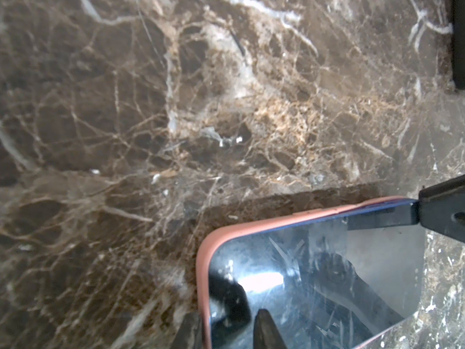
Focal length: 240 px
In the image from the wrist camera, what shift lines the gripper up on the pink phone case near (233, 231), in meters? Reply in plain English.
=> 0.004 m right and 0.031 m up, roughly.
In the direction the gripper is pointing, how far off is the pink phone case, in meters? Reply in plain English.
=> It's 0.016 m.
